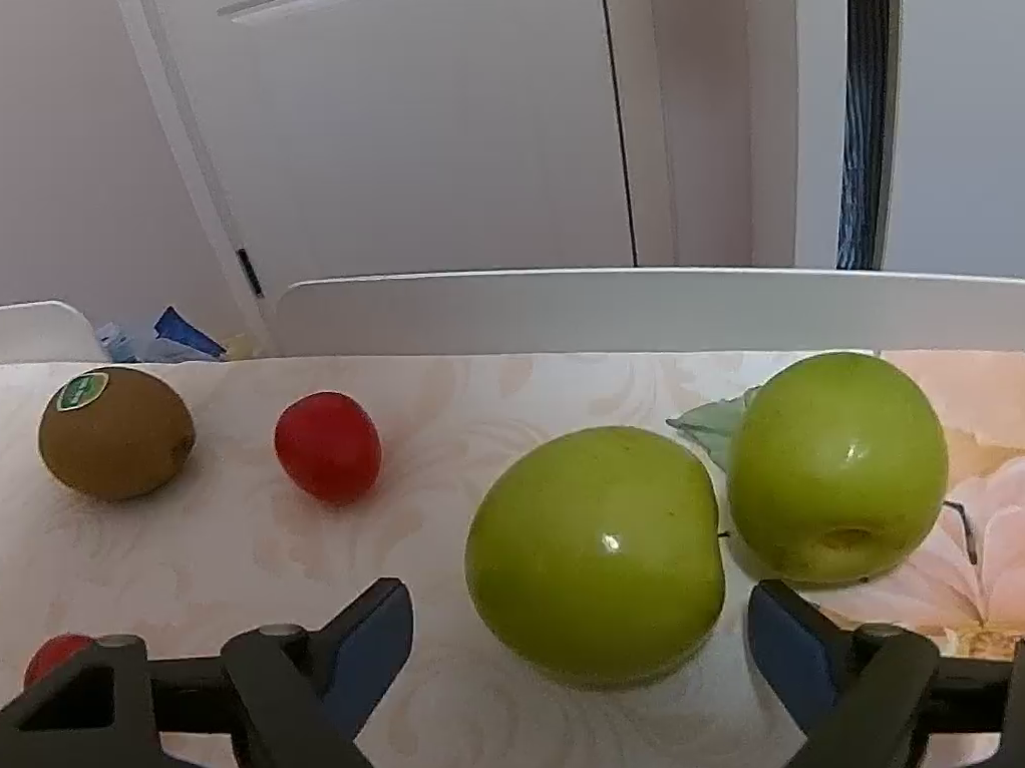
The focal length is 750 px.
Please work out how wide the big green apple near (595, 570) is. A rough figure will do.
Answer:
Approx. 50 millimetres.
Taking depth into account, what's the distance between the big green apple near (595, 570) and the kiwi near (115, 430)? A rough figure will do.
Answer:
Approx. 164 millimetres.
Which lies at the greater depth: the kiwi or the big green apple near (595, 570)?
Answer:
The kiwi.
